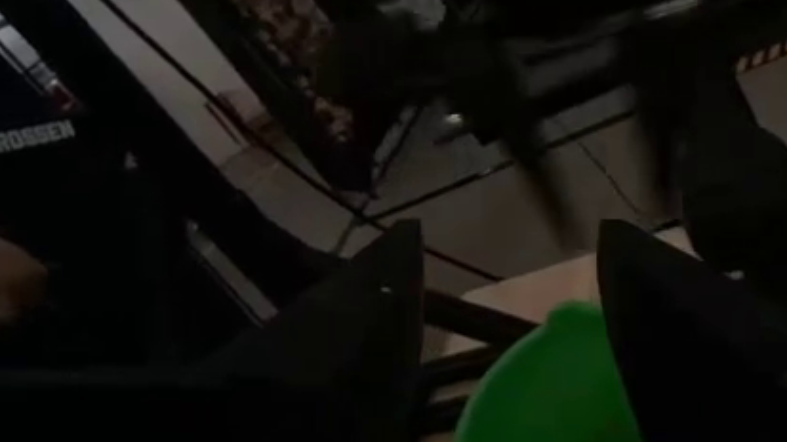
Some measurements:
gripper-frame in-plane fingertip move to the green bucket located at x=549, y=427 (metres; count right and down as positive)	0.051, 0.272
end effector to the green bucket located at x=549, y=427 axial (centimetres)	22.4
